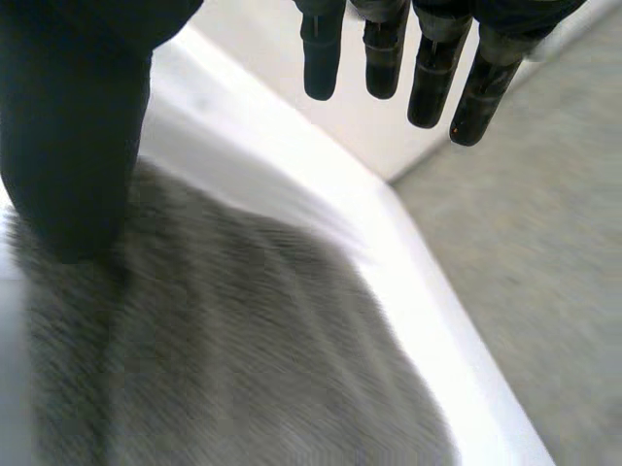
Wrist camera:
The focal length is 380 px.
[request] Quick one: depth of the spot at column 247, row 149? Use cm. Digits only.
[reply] 40.8
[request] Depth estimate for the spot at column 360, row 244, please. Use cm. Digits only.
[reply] 49.4
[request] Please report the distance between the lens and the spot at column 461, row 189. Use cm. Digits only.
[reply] 80.7
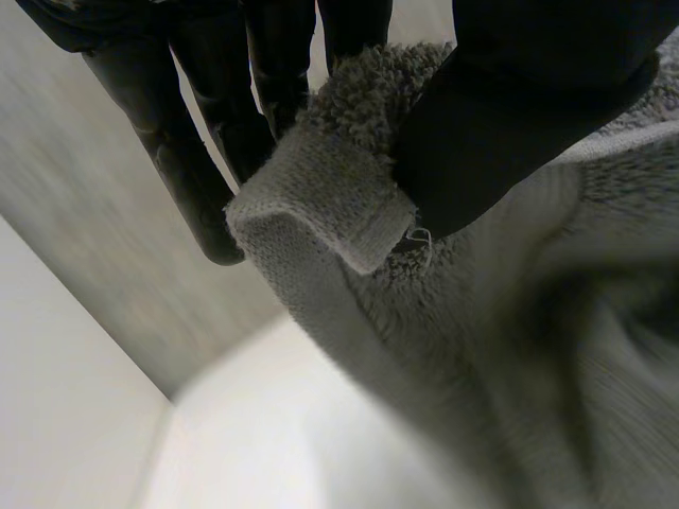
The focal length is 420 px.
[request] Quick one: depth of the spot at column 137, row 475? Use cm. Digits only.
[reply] 45.6
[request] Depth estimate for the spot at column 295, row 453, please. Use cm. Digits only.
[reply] 35.2
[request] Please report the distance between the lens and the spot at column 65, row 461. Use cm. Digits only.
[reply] 38.6
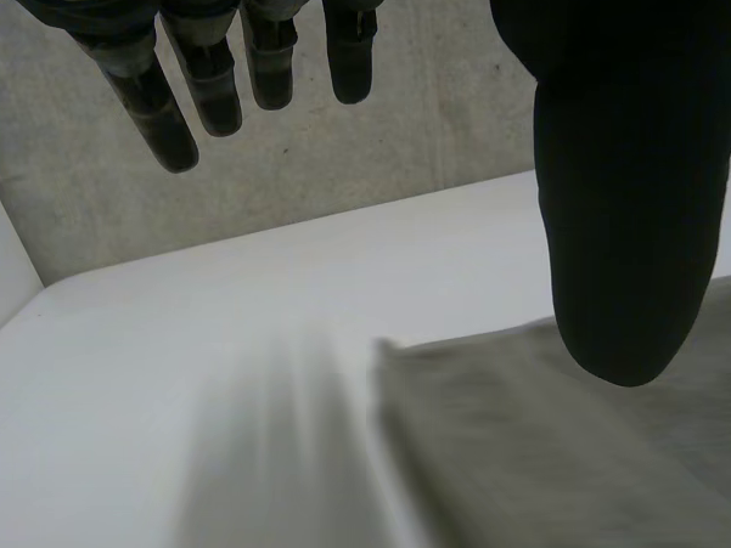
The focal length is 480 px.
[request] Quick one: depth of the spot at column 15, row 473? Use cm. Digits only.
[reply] 28.2
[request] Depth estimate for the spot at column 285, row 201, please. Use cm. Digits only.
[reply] 66.5
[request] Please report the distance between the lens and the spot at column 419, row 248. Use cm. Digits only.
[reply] 49.8
